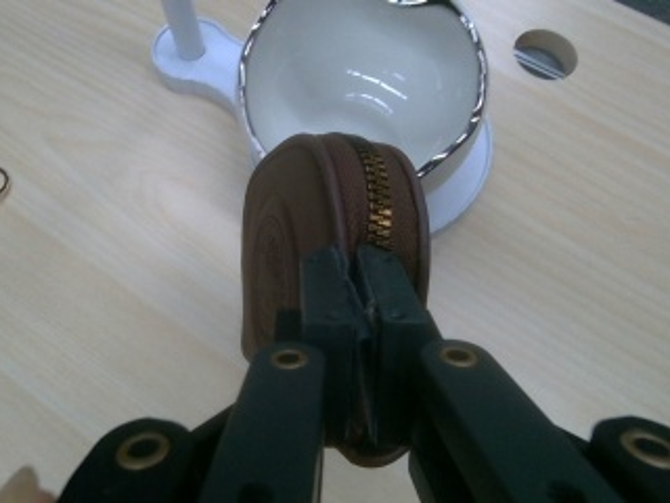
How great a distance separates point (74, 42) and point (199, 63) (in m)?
0.107

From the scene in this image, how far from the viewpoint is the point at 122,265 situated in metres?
0.281

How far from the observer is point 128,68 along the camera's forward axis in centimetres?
32.9

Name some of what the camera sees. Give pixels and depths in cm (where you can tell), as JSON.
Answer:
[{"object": "white bowl", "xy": [363, 72], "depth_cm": 28.2}, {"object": "brown zipped pouch", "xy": [331, 225]}]

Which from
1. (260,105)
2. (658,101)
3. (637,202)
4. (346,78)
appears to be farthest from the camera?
(658,101)

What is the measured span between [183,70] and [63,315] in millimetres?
184

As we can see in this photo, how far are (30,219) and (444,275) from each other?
0.897ft

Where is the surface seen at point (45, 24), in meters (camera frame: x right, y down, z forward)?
(-0.226, -0.177, 0.336)

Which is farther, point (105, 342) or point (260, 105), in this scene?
point (105, 342)

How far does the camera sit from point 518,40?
1.233 feet

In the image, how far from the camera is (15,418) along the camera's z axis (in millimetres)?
247

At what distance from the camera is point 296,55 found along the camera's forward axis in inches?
10.36

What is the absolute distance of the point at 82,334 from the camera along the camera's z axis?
0.869 ft

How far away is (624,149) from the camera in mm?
345

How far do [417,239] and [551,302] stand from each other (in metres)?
0.215

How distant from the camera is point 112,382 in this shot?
0.845ft

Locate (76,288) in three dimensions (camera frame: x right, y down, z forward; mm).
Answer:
(-162, 23, 273)

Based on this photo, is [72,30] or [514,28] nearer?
[72,30]
